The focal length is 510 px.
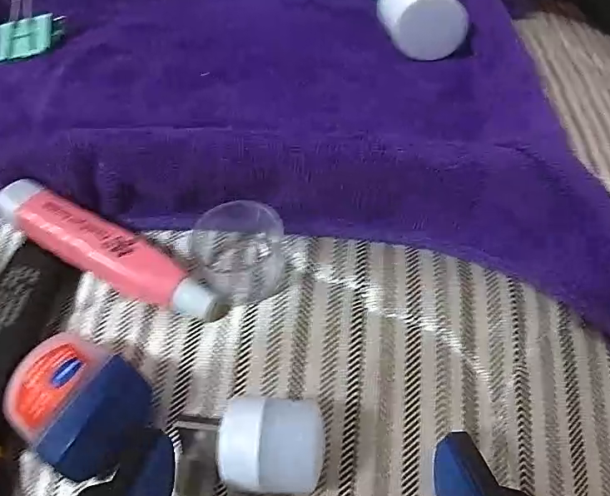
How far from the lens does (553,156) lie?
0.436 feet

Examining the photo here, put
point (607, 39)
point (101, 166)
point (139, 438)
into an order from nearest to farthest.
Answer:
point (139, 438)
point (101, 166)
point (607, 39)

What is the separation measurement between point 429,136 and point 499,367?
95 mm

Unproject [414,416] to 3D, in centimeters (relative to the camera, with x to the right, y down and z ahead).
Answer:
(2.9, 4.4, 12.7)

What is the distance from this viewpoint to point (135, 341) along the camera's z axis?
14.6cm

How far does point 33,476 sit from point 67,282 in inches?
2.64

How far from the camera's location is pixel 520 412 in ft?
0.412

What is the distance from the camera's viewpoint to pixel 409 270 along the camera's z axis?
0.156m

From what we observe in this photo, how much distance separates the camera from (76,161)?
15.3 centimetres

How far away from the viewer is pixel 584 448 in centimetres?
11.7

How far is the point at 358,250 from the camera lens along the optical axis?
0.163 meters

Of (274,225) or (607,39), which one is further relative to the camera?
(607,39)

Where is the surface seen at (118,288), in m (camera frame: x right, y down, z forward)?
(-0.057, 0.011, 0.149)

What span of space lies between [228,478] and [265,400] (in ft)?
0.065

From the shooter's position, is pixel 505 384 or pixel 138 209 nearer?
pixel 505 384

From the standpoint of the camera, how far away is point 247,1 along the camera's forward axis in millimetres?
279

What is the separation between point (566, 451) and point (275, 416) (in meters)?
0.079

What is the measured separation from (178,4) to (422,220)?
0.227 meters

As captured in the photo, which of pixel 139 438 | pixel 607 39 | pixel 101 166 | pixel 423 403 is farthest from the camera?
pixel 607 39

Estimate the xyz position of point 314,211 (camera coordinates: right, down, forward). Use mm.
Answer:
(3, -11, 157)

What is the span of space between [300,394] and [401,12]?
0.170 metres

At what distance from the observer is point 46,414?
112mm

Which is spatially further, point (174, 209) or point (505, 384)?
point (174, 209)
